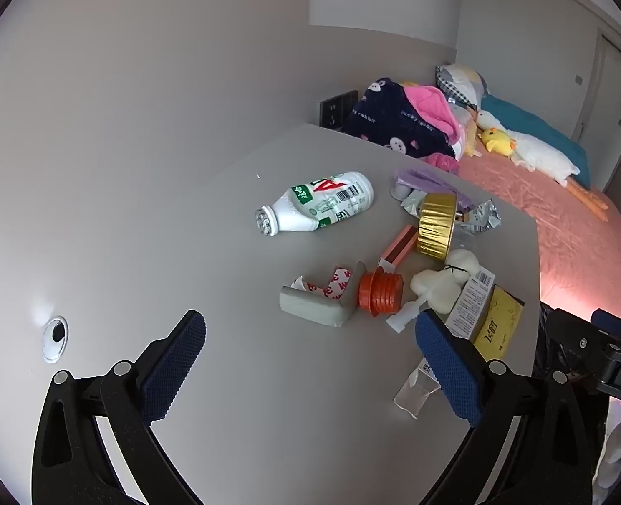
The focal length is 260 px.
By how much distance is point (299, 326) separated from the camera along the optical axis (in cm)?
22.1

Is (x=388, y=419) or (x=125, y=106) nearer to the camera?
(x=388, y=419)

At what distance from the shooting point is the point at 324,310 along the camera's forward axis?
20.1 centimetres

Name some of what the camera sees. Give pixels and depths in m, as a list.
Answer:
- grey corner guard (320, 308): 0.201 m
- grey table (236, 397): 0.177 m
- yellow packet (498, 326): 0.194 m
- white milk bottle (316, 203): 0.280 m
- orange cap (381, 293): 0.201 m
- gold foil cup (436, 226): 0.223 m

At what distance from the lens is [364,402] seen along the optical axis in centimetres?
17.7

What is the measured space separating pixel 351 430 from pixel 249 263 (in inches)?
7.37

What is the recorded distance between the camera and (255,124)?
384 millimetres

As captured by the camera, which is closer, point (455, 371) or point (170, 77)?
point (455, 371)

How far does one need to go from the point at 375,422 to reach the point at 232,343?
0.137 meters

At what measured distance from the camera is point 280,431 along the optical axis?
161 millimetres

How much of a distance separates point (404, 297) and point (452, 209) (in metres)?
0.097

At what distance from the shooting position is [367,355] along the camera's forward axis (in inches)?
7.99

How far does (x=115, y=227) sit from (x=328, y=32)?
51.7 centimetres

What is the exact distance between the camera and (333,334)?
8.50 inches

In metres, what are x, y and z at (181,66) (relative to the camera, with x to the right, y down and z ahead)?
(-0.158, -0.226, 0.223)

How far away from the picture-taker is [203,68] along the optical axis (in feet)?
0.817

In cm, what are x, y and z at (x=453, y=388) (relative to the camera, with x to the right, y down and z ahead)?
(4.8, 4.6, 6.9)

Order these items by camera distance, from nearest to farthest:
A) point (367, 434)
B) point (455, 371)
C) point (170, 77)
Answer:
point (455, 371), point (367, 434), point (170, 77)
